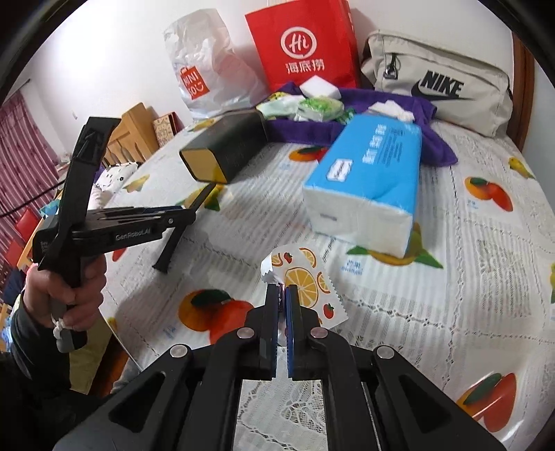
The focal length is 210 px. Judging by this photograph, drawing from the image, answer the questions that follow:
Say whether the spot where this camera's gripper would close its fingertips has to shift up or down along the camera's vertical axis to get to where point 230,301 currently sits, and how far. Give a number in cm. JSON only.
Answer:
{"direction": "down", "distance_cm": 1.9}

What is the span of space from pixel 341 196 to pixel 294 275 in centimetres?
6.5

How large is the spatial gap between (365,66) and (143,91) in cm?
99.3

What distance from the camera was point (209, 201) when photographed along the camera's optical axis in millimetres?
270

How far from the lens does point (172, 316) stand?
0.575 ft

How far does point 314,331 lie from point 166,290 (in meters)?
0.181

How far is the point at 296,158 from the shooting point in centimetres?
28.6

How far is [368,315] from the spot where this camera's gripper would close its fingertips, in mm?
67

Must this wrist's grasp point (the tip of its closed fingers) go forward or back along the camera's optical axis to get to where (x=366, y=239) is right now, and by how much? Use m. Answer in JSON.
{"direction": "forward", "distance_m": 0.037}

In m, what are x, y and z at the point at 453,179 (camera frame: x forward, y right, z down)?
(0.197, 0.215, -0.071)

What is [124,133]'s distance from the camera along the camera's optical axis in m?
0.847

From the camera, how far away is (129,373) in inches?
5.52

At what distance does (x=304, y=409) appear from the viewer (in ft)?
0.354

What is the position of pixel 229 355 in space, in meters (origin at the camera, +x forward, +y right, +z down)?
(0.061, -0.017, 0.039)

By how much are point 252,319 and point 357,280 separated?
0.338 feet

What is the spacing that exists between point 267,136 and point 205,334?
0.296m

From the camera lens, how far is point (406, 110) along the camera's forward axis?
304 millimetres

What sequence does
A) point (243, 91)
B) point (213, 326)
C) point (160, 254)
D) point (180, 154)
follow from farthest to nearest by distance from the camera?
point (243, 91) → point (180, 154) → point (160, 254) → point (213, 326)

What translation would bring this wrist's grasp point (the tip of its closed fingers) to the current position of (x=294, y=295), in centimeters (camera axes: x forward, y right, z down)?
(-2.5, 0.5, -0.7)

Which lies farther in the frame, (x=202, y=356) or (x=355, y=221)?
(x=355, y=221)

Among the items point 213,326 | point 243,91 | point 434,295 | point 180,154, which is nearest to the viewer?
point 434,295

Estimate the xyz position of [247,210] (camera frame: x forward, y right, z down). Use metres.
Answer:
(0.241, -0.040, -0.029)

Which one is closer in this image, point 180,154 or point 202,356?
point 202,356

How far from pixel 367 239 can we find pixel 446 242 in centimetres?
8.4

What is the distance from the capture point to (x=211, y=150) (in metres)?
0.242

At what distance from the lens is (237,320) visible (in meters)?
0.162
